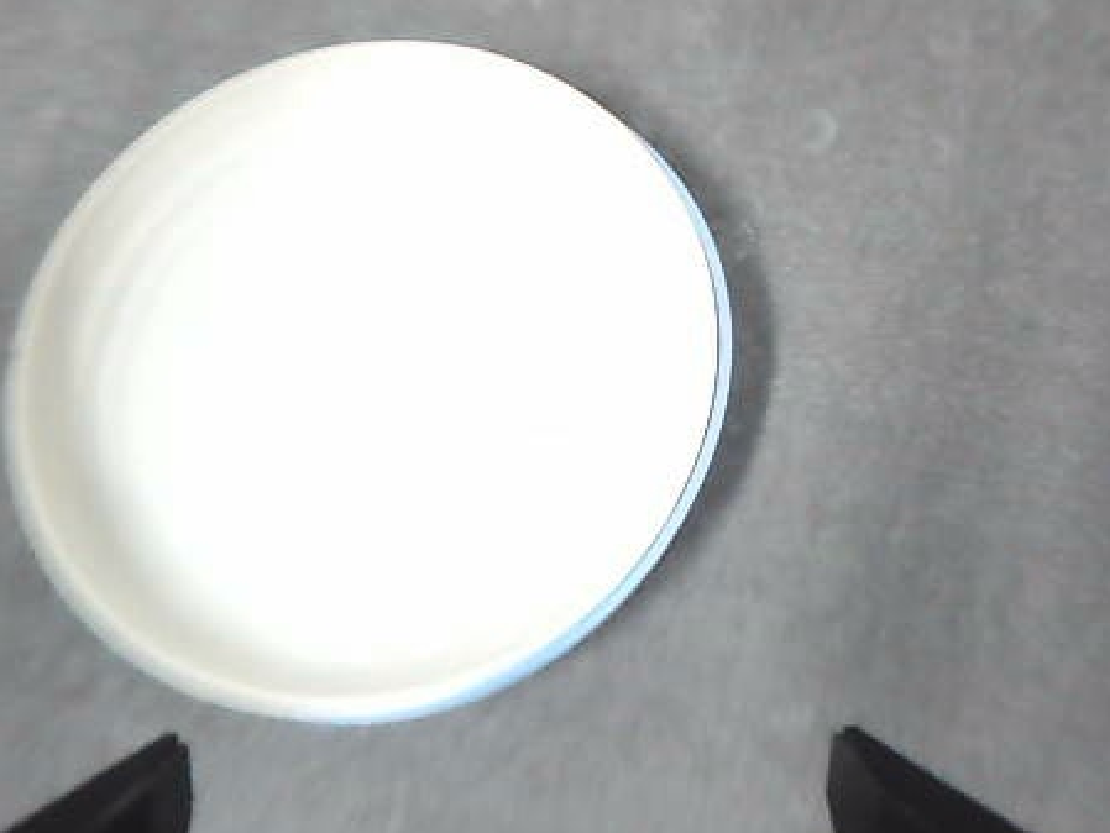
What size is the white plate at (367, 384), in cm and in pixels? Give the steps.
Real size ≈ 21.1 cm
Opposite edges: (107, 643), (624, 126)
Size in the image = √((624 − 107)² + (643 − 126)²) = 731 px
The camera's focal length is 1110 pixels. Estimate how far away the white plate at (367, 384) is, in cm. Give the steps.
Depth = focal length × real size / size in the image = 1110 × 21.1 / 731 = 32.0 cm
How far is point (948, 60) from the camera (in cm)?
33.6
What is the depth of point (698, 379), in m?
0.301
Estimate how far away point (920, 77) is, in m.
0.337
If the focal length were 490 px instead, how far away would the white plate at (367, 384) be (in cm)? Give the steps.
Depth = focal length × real size / size in the image = 490 × 21.1 / 731 = 14.1 cm
